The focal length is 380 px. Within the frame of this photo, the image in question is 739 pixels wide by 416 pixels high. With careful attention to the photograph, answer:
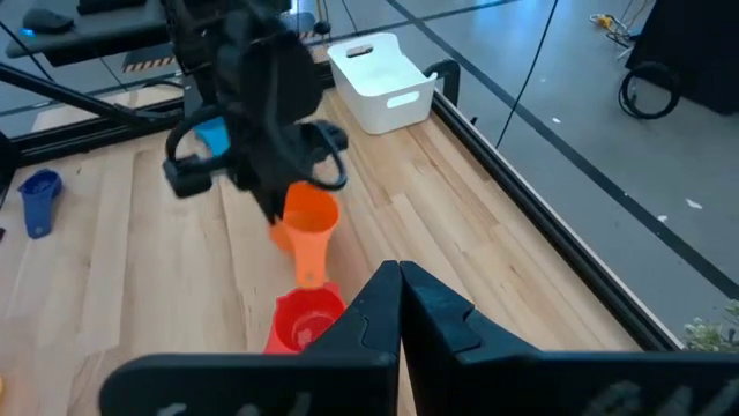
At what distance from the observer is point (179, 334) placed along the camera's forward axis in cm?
42.6

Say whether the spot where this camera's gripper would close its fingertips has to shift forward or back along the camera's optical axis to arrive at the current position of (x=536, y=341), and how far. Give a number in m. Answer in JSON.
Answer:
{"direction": "forward", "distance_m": 0.285}

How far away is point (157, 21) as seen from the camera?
0.884 metres

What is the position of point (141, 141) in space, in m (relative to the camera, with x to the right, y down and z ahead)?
(-0.409, -0.126, 0.676)

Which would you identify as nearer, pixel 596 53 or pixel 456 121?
pixel 456 121

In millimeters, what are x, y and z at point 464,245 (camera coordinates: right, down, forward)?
(127, 45, 481)

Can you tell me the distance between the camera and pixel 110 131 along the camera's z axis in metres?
0.674

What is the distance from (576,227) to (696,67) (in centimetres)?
122.5

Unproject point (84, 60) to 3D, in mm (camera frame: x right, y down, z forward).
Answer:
(-670, -357, 881)

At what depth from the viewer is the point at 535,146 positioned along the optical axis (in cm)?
186.2

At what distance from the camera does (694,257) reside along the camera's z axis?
139.0 cm

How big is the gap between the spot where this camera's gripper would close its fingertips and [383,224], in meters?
0.404

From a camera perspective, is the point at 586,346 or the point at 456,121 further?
the point at 456,121

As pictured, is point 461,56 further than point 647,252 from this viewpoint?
Yes

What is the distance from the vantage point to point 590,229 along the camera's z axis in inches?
59.22

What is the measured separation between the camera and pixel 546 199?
1623 millimetres

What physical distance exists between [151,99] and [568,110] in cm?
203.6

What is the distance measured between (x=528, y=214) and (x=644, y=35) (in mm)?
2222

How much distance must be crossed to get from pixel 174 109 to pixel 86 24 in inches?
17.38

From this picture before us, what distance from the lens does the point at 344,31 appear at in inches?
114.23

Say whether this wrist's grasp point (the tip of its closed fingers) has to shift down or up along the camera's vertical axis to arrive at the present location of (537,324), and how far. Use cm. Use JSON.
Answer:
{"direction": "down", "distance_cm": 10.5}

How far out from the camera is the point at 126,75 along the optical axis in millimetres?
906

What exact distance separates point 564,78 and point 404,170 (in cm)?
216.7

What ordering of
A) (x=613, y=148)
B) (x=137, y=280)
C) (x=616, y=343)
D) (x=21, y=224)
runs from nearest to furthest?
(x=616, y=343)
(x=137, y=280)
(x=21, y=224)
(x=613, y=148)

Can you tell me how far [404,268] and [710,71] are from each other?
2578 millimetres

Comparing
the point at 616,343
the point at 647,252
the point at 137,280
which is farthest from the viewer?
the point at 647,252

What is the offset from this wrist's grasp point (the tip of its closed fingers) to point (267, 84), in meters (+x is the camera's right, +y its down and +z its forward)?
(-0.079, -0.105, 0.148)
